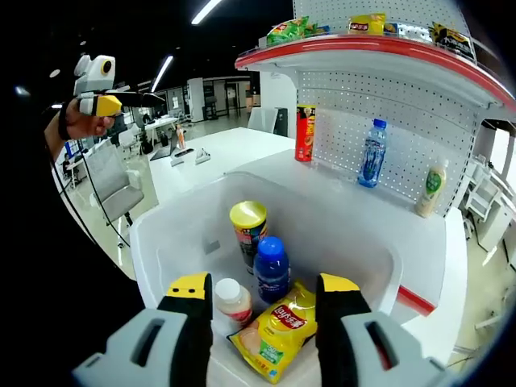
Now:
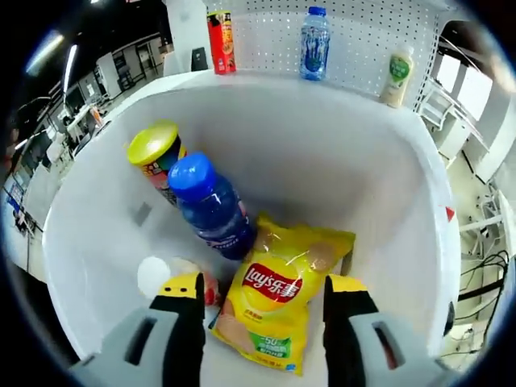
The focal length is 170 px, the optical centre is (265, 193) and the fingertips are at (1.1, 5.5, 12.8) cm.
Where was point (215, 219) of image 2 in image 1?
[272, 273]
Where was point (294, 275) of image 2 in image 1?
[303, 317]
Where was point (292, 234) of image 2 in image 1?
[312, 296]
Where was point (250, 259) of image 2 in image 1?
[281, 301]
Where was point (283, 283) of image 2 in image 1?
[295, 319]
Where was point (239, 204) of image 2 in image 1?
[288, 269]
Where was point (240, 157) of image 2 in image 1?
[298, 239]
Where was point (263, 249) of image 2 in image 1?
[291, 299]
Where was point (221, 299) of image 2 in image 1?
[250, 319]
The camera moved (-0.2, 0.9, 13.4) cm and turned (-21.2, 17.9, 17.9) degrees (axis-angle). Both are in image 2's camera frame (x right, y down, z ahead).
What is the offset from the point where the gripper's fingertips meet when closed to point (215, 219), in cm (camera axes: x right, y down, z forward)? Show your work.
In image 1: (272, 273)
Lens distortion: too large to triangulate
Depth ≈ 15.1 cm
Right of the camera ≈ -4.6 cm
Down from the camera ≈ 2.4 cm
From the fingertips = (right, down, depth) - fingertips = (-4.6, 2.4, 15.1) - (1.1, 5.5, 12.8) = (-5.7, -3.1, 2.3) cm
Would the fingertips close on that exact spot? no
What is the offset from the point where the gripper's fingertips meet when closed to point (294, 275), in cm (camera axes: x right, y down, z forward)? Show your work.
In image 1: (303, 317)
Lens distortion: too large to triangulate
Depth ≈ 15.2 cm
Right of the camera ≈ 2.9 cm
Down from the camera ≈ 8.0 cm
From the fingertips = (right, down, depth) - fingertips = (2.9, 8.0, 15.2) - (1.1, 5.5, 12.8) = (1.8, 2.5, 2.4) cm
Would the fingertips close on that exact spot? no
